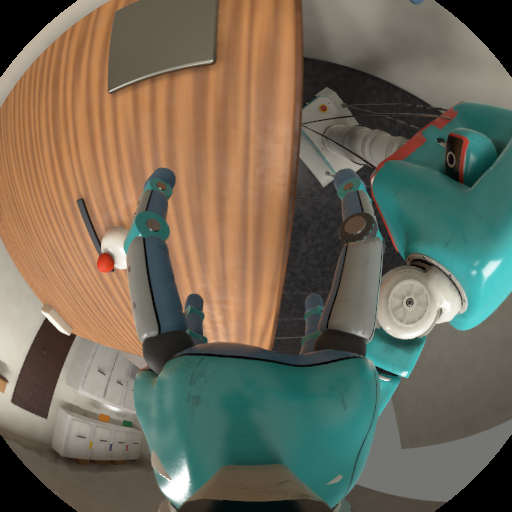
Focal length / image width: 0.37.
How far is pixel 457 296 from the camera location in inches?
4.92

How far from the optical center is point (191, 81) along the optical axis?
0.770 ft

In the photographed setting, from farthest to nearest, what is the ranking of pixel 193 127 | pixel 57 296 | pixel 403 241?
1. pixel 57 296
2. pixel 193 127
3. pixel 403 241

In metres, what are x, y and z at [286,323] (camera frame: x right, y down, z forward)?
(0.384, 0.850, 2.245)

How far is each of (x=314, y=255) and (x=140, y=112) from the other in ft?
5.07

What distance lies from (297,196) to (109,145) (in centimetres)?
116.2

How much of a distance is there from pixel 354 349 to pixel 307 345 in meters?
0.07

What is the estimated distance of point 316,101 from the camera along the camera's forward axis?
677mm

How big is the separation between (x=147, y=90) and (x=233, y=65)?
0.18 m

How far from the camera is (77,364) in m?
1.86

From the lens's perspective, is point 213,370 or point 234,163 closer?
point 213,370

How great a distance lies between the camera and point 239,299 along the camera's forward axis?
61.0 cm

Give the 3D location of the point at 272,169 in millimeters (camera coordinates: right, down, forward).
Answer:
(34, -178, 359)

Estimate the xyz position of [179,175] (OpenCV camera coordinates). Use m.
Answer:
(-0.166, -0.175, 0.360)

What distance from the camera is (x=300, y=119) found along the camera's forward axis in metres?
0.34

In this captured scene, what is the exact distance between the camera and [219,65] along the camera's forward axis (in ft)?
0.71

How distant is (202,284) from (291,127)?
49.0 cm

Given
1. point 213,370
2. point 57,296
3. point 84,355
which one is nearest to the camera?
point 213,370

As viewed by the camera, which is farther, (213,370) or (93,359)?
(93,359)

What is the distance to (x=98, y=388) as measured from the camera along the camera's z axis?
194.9 centimetres

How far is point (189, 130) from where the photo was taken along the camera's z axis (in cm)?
30.1

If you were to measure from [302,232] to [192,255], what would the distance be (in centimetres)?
109.8

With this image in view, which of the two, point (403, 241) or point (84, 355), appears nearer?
point (403, 241)
